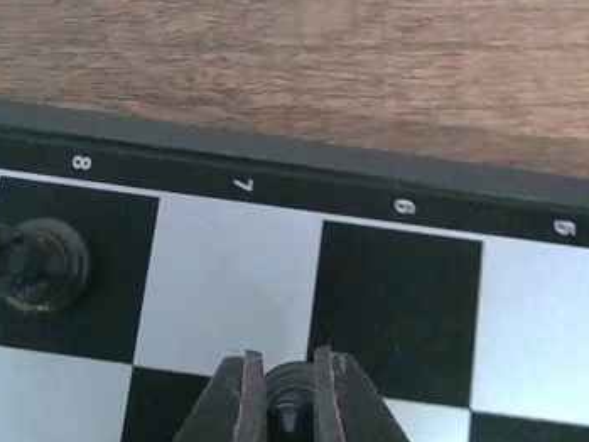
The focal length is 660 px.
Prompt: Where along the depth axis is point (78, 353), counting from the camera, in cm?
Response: It's about 12.5 cm away.

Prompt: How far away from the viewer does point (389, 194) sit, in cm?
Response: 13.0 cm from the camera.

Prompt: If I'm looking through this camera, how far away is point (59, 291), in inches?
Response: 4.6 in, roughly.

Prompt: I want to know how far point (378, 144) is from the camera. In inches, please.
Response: Around 5.8 in.

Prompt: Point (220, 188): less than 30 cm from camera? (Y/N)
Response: Y

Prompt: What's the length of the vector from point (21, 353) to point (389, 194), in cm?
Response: 7.5 cm or so.

